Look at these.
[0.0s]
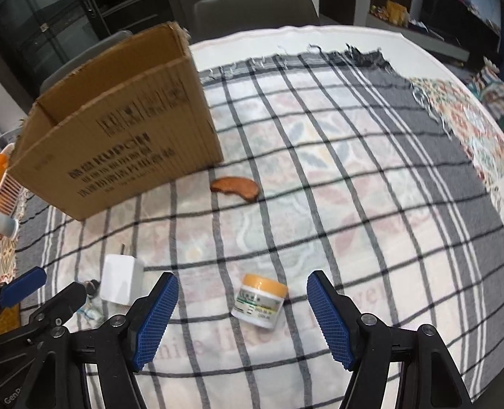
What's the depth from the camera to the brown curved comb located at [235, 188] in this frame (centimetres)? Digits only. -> 24.4
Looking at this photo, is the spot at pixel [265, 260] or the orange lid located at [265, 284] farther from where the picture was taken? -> spot at pixel [265, 260]
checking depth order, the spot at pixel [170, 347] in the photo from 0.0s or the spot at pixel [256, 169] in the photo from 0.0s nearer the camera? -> spot at pixel [170, 347] in the photo from 0.0s
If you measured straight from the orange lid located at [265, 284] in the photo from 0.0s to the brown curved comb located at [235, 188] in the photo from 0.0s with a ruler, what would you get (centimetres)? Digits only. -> 11.2
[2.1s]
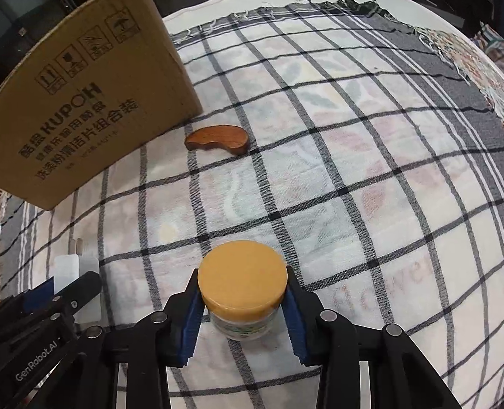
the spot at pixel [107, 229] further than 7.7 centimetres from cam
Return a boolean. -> True
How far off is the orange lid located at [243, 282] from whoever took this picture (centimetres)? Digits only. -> 9.2
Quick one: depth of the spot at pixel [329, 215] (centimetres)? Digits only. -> 15.1
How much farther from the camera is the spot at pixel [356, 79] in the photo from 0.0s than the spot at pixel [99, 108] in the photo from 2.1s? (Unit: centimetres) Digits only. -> 20.3
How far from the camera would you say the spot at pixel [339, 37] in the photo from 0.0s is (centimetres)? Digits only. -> 44.3
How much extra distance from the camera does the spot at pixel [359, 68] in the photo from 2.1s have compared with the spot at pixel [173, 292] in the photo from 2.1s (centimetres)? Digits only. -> 5.5
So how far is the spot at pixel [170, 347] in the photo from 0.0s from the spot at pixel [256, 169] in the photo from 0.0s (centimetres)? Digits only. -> 22.1
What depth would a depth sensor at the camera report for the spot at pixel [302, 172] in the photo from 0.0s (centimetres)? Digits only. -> 25.8
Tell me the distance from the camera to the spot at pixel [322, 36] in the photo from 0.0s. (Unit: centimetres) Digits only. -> 44.2
